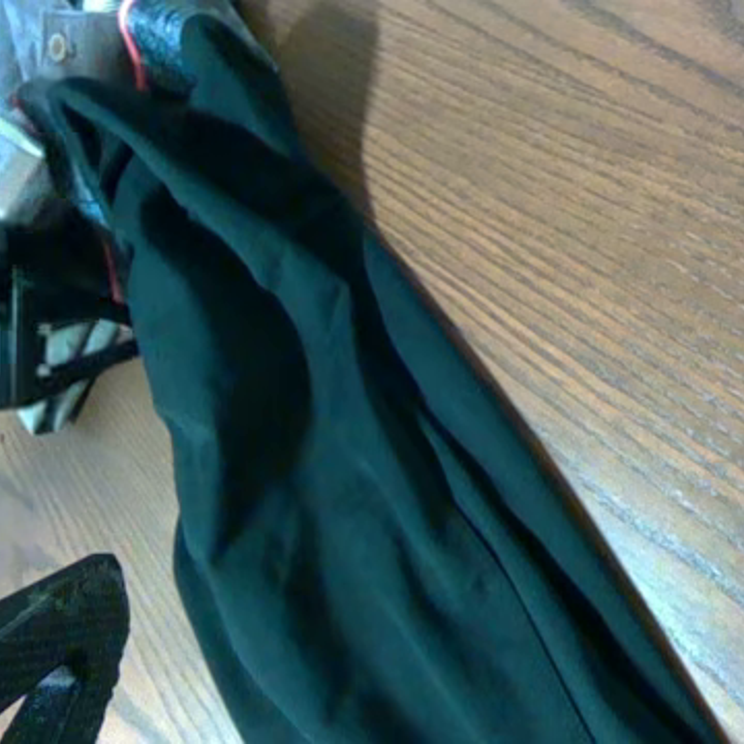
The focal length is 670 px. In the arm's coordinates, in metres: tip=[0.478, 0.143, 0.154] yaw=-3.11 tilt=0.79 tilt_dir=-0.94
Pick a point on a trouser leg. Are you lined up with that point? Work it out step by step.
Trouser leg: pixel (339, 476)
Going straight down, the gripper lands at: (690, 549)
Error right in the image: about -0.151 m
Error up in the image: about 0.028 m
Image right, in the arm's axes = (cos(yaw), sin(yaw)) = (cos(-3.11), sin(-3.11)) = (-1.000, -0.032)
Image up, in the arm's axes = (-sin(yaw), cos(yaw)) = (0.032, -1.000)
Move = error right * image right + error up * image up = -0.151 * (-1.000, -0.032) + 0.028 * (0.032, -1.000) = (0.152, -0.023) m
New position = tip + move = (0.478, 0.143) + (0.152, -0.023) = (0.630, 0.120) m
Distance to move = sqrt(0.152^2 + (-0.023)^2) = 0.154 m
Lined up (within 0.02 m)? 0.154 >= 0.02, so no
